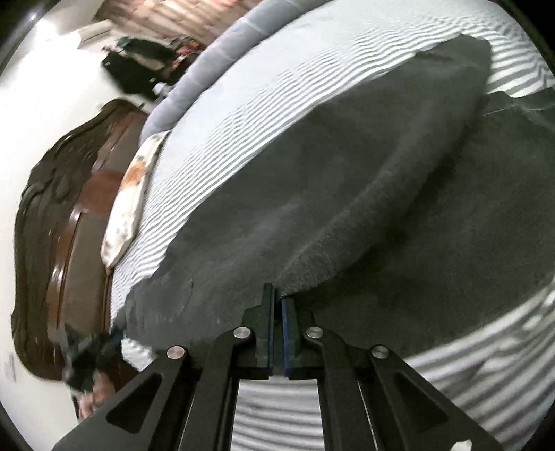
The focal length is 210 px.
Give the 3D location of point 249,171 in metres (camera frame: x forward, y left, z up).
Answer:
(0.219, 0.030, 0.069)

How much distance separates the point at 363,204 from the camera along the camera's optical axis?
12.6cm

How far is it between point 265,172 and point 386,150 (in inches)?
4.51

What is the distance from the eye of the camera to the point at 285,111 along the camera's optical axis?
295 mm

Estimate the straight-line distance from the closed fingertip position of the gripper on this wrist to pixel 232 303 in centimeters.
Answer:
8.6

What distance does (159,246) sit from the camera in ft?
1.48

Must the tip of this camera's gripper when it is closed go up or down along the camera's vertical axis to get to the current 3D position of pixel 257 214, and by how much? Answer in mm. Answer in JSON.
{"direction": "up", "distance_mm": 56}

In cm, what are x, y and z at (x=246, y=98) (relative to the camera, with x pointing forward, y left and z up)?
(41.8, 7.1, 31.8)

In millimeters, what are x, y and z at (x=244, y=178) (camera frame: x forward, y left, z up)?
(221, 34, 61)

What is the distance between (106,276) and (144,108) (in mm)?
1795

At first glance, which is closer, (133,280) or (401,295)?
(401,295)

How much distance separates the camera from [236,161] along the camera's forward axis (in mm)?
334

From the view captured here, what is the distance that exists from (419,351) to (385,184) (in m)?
0.11

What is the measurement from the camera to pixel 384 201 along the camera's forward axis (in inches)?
4.70

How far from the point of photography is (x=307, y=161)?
16.9cm

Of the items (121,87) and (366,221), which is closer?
(366,221)

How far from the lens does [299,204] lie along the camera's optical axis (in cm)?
16.8

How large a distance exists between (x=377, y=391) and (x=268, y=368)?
37mm

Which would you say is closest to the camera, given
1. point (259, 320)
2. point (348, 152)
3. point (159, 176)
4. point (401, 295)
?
point (259, 320)

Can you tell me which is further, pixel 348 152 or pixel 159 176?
pixel 159 176

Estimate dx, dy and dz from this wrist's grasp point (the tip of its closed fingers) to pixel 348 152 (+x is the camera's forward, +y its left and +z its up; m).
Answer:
(0.018, -0.053, 0.100)

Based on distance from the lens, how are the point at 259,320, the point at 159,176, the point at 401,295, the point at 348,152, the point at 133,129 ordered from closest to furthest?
the point at 259,320
the point at 401,295
the point at 348,152
the point at 159,176
the point at 133,129

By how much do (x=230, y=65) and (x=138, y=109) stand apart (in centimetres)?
138.1

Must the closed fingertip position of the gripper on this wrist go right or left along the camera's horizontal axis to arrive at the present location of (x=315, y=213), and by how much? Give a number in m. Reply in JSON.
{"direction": "right", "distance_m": 0.027}

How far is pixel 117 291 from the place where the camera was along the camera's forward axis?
717mm

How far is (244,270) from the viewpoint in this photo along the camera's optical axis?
19.3 centimetres

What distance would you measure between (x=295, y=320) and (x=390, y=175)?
102 millimetres
